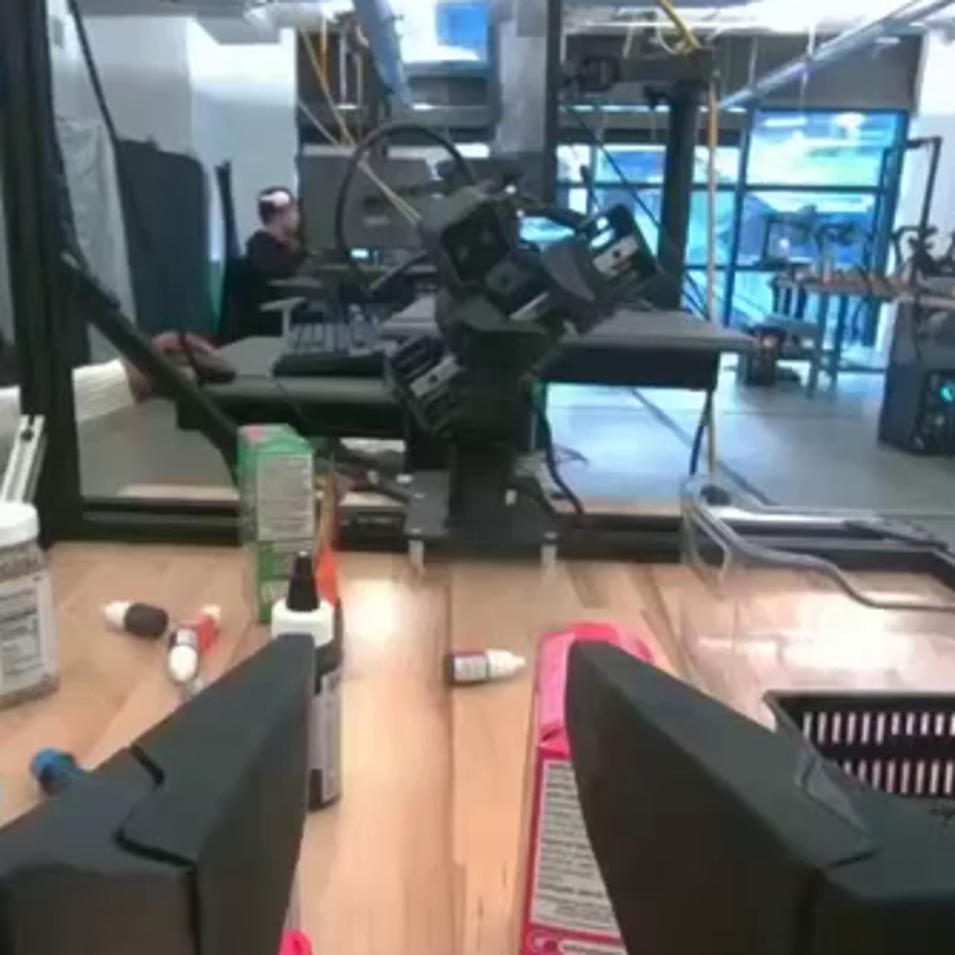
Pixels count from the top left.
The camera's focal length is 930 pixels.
Q: gripper has to go left to reach the jar?
a) No
b) Yes
A: b
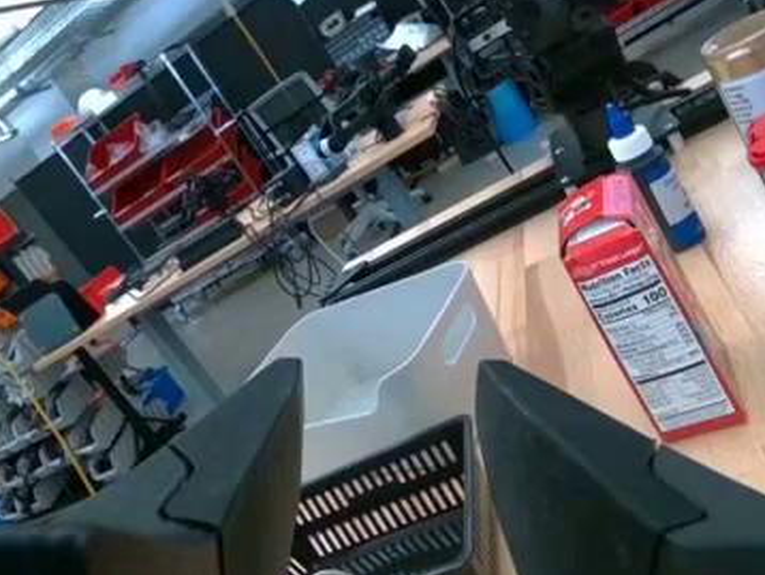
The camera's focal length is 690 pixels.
Q: gripper has to go left to reach the red box seen at (616, 255)?
a) Yes
b) No
A: b
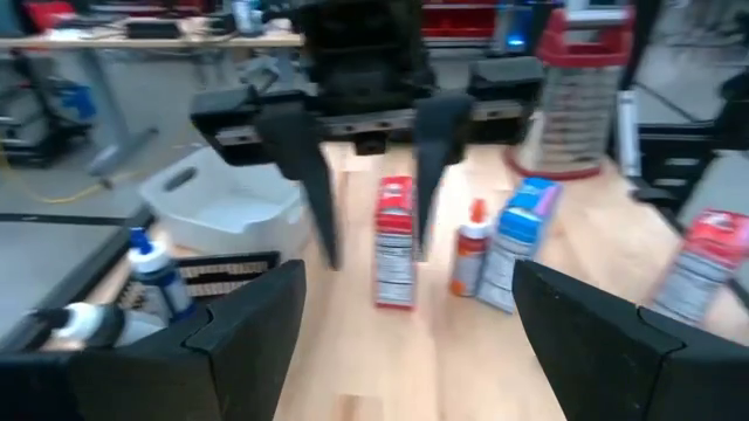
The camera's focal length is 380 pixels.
Q: gripper has to go left to reach the bottle seen at (170, 303)?
a) No
b) Yes
A: b
